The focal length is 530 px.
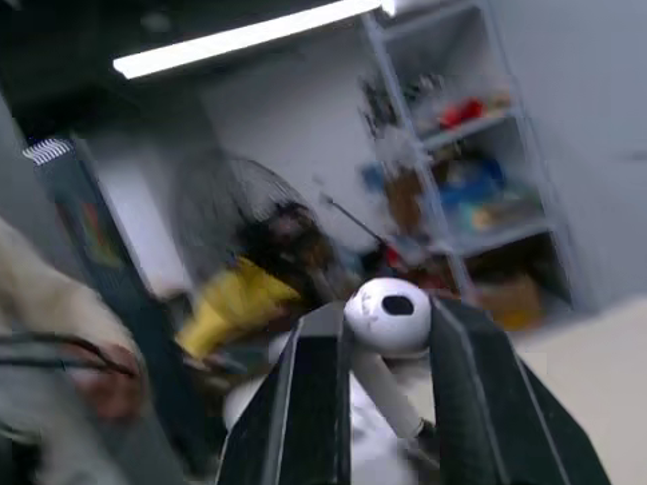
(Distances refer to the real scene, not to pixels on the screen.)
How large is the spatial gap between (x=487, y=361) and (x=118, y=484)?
34.1 cm

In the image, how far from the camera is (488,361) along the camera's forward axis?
0.071 metres

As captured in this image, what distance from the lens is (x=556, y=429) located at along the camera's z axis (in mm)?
64

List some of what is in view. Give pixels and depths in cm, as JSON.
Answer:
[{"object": "earbud", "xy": [388, 321], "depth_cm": 9.5}]

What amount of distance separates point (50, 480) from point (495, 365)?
323 millimetres

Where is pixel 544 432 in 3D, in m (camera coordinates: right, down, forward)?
(0.028, 0.024, 0.063)

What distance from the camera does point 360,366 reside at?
116 millimetres

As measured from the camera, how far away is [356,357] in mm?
111

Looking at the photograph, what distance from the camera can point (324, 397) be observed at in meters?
0.068

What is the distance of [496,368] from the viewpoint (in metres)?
0.070

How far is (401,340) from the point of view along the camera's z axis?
3.73 inches

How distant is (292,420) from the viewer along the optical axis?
0.065 meters

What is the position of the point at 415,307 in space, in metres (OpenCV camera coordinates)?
(0.017, 0.012, 0.097)
